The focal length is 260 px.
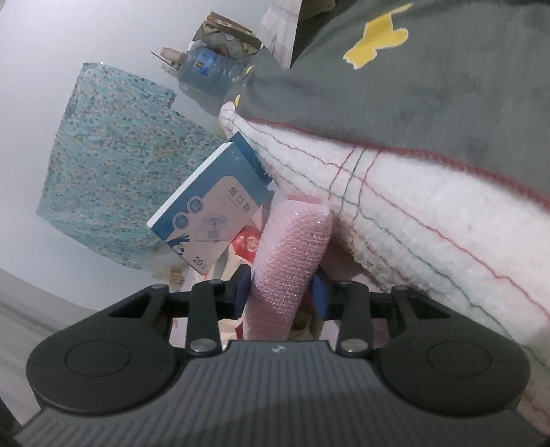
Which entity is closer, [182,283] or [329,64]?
[329,64]

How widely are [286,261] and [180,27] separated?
1688 mm

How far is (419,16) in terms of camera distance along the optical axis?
130mm

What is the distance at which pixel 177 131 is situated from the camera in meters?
1.492

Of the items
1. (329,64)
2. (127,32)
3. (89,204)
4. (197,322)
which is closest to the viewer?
(197,322)

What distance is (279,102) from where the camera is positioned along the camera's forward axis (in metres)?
0.248

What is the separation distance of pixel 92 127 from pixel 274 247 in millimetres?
1772

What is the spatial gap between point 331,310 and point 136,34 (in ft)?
5.832

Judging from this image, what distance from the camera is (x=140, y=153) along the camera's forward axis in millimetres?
1459

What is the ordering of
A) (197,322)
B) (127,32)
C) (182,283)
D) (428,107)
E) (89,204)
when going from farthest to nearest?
(182,283)
(89,204)
(127,32)
(428,107)
(197,322)

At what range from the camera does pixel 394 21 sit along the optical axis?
0.152 m

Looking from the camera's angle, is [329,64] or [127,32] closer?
[329,64]

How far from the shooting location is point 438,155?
4.11 inches

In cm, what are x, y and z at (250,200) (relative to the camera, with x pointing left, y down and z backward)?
(2.7, -1.0, -23.6)

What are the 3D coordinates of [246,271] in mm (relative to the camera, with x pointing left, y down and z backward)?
(16, 28, -118)

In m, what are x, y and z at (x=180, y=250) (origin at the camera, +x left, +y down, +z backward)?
(0.083, 0.032, -0.200)

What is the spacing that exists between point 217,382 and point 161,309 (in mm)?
38

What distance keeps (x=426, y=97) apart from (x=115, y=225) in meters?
1.915

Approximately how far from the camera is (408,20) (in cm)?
13.9

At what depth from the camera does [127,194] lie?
1.521 metres

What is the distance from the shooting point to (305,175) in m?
0.179

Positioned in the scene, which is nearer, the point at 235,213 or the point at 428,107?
the point at 428,107
